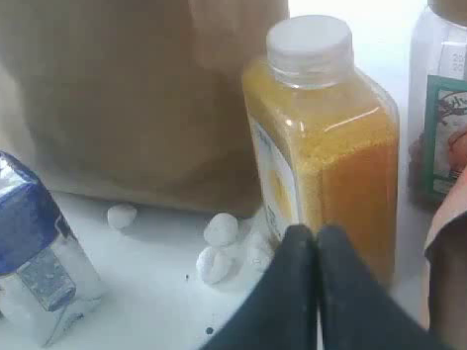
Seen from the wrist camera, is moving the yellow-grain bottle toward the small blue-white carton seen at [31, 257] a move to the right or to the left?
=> left
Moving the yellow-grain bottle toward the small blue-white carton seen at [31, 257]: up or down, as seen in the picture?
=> down
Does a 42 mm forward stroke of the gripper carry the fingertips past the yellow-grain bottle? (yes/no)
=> no
